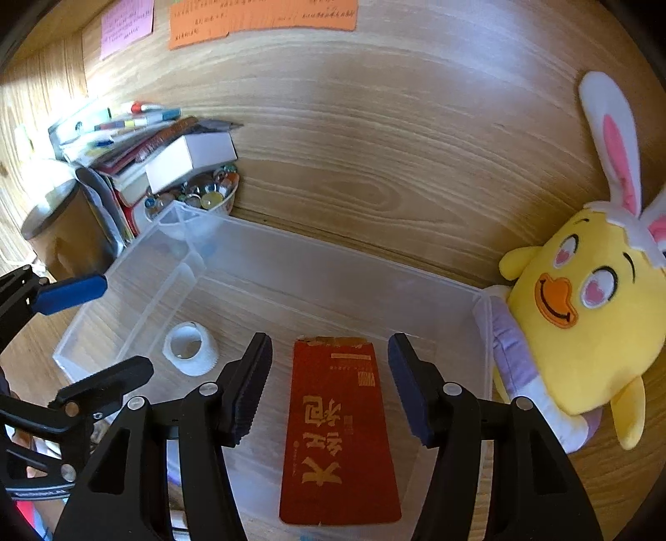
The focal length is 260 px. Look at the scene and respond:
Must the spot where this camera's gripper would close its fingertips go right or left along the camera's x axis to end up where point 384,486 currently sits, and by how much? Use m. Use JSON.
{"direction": "right", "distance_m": 0.025}

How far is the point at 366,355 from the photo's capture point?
163mm

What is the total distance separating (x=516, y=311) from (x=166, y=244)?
281mm

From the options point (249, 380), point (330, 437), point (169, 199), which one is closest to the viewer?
point (249, 380)

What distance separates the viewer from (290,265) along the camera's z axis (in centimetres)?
18.8

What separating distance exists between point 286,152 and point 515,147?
0.690ft

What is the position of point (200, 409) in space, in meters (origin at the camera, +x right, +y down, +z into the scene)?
(-0.039, 0.041, 0.064)

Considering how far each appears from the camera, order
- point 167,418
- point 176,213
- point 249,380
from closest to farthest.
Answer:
1. point 167,418
2. point 249,380
3. point 176,213

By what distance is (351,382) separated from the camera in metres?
0.14

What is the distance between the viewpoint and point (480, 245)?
228mm

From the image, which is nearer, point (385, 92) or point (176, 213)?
point (385, 92)

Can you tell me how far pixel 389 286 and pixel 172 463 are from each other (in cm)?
20.7

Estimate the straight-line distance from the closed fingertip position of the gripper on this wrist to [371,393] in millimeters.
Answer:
42

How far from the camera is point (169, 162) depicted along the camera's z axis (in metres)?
0.19

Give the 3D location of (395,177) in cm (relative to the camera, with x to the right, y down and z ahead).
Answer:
(6.0, -8.8, 21.4)

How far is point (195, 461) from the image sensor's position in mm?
45

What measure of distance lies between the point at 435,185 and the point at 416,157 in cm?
3.1

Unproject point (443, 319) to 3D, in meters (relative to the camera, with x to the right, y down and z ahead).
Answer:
(0.087, 0.033, 0.180)

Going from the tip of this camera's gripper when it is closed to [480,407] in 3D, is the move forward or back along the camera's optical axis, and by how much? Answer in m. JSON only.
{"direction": "back", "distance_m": 0.061}

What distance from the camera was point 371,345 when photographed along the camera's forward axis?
172mm

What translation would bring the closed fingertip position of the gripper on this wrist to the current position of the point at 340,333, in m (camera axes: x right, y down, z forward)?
(0.009, 0.011, 0.076)

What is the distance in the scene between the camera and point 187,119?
0.19 meters

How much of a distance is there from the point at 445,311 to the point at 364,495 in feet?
0.44

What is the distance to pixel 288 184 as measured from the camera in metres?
0.26

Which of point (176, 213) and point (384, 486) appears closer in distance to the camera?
point (384, 486)

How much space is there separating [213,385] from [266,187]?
235mm

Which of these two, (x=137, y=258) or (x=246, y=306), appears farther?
(x=246, y=306)
